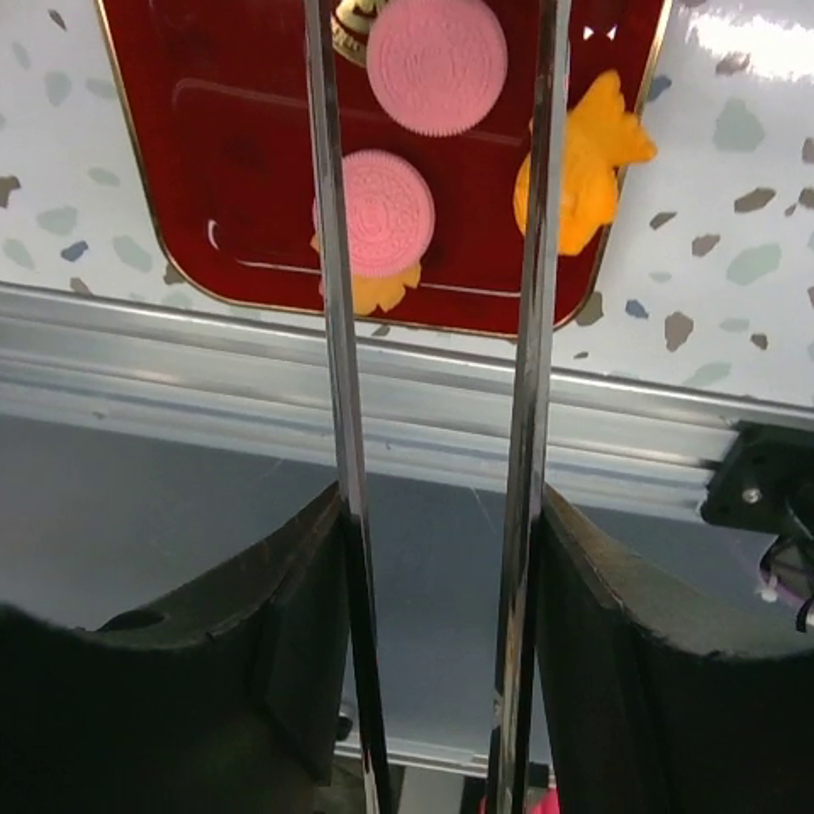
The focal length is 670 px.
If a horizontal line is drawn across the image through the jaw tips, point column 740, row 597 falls below it.
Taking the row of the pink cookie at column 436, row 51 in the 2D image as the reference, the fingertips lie below it.
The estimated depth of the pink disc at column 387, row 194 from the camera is 0.234 m.
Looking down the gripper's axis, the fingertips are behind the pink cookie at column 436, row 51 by 0.139 m.
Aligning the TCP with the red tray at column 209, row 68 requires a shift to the left.
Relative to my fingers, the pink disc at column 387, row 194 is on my left.
